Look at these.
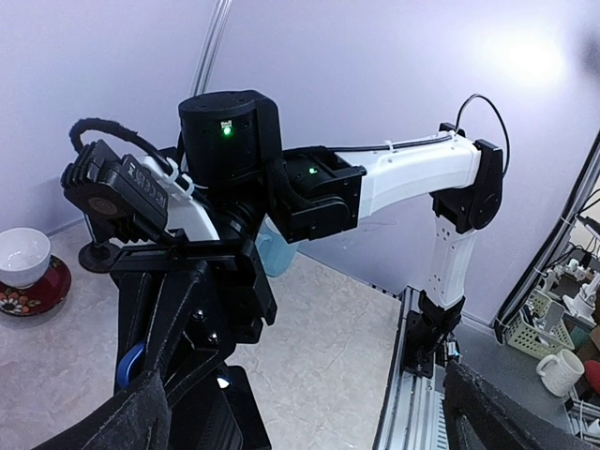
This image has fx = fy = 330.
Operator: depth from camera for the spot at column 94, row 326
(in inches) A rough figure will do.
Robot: Around 17 in
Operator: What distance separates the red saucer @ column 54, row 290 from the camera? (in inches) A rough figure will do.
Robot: Around 17 in
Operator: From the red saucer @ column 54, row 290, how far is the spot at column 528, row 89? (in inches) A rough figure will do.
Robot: Around 40 in
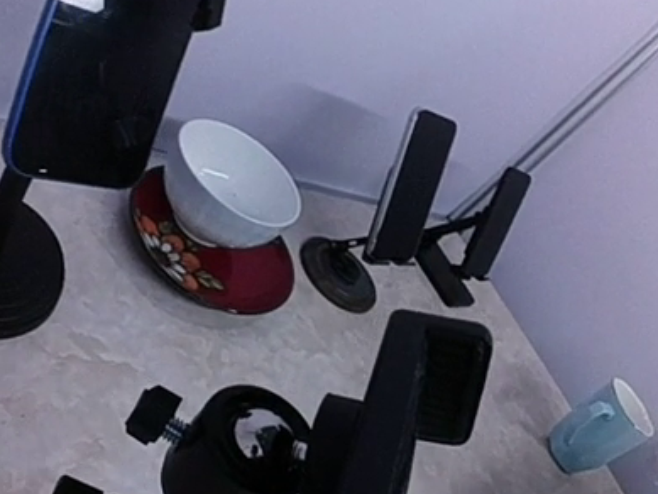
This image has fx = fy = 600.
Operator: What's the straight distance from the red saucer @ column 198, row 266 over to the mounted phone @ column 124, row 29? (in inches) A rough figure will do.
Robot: Around 11 in
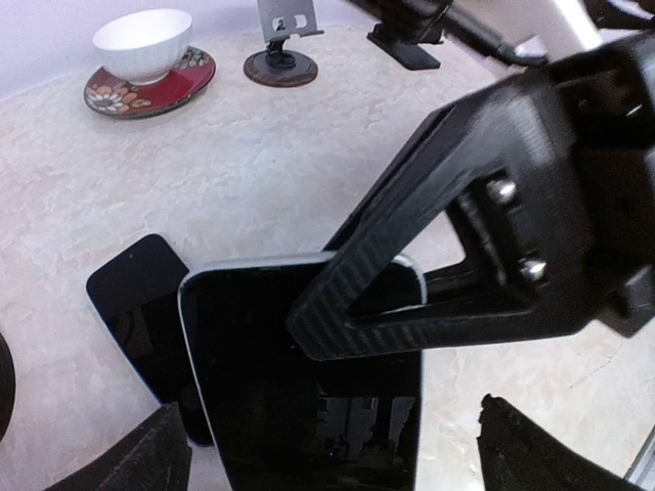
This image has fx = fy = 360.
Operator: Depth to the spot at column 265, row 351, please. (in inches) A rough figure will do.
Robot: Around 4 in
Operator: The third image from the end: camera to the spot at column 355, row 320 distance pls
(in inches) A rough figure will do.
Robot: Around 26 in
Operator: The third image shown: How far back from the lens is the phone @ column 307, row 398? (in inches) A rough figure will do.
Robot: Around 4 in
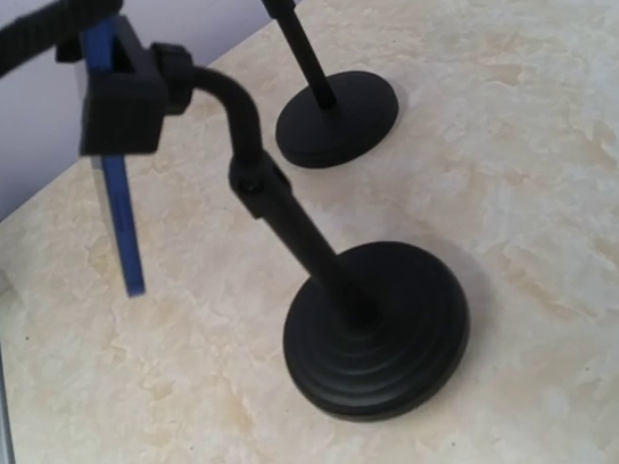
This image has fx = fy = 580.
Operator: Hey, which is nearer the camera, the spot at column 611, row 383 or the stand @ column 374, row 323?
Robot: The spot at column 611, row 383
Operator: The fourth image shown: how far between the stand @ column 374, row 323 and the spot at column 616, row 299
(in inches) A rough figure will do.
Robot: Around 6 in
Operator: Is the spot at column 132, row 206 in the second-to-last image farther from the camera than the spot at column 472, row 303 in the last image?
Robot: No
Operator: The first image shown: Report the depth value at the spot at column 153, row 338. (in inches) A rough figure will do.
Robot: Around 6 in
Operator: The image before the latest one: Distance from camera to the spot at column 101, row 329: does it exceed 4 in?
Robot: Yes
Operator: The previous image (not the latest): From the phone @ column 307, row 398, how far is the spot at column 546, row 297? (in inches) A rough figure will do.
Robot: Around 3 in
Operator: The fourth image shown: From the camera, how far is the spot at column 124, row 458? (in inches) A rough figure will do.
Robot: Around 15 in
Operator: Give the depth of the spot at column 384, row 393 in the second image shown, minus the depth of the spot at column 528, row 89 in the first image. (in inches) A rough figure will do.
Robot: -18 in
